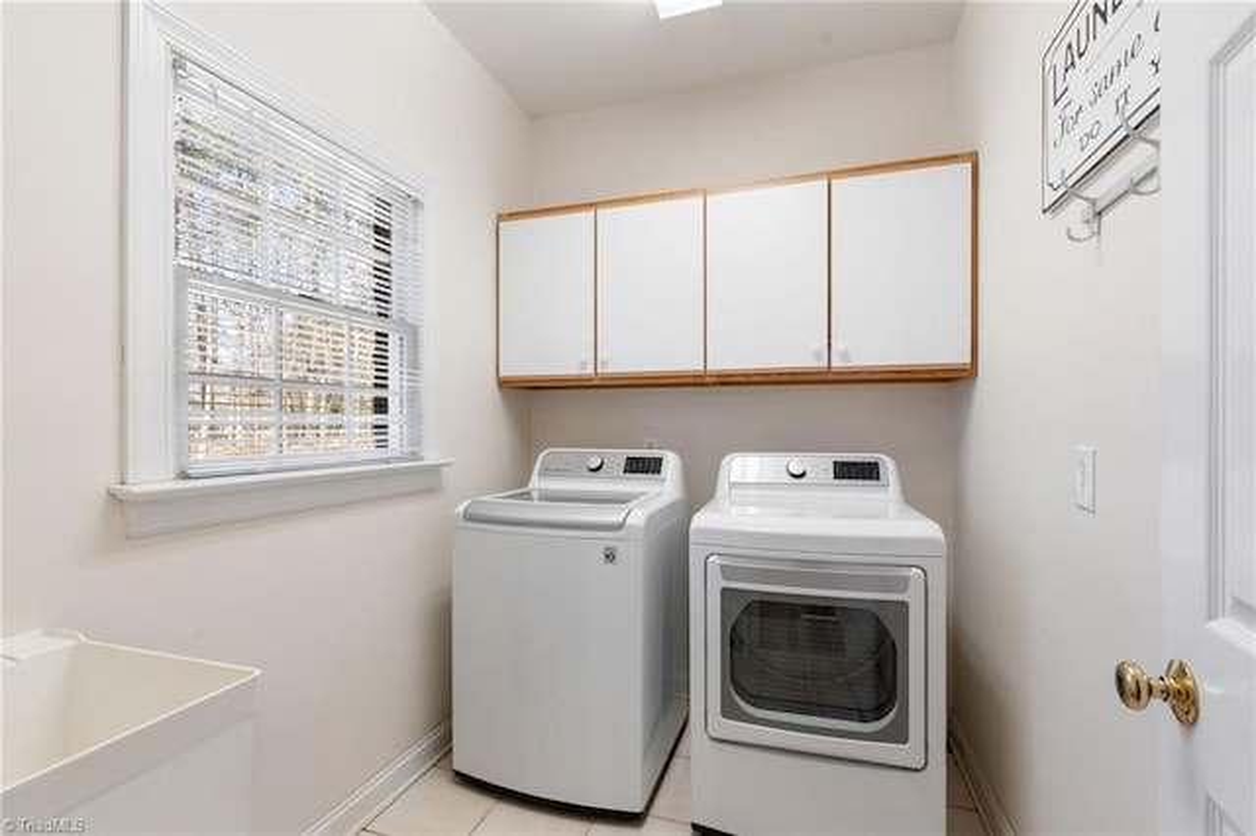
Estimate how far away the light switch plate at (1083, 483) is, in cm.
118.8
